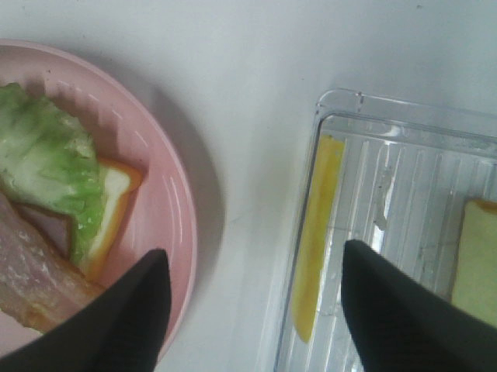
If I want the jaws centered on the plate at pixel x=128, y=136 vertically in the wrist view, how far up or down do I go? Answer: 11 mm up.
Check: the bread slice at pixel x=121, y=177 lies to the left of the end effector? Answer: yep
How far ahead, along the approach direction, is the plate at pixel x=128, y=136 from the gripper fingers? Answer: Approx. 120 mm.
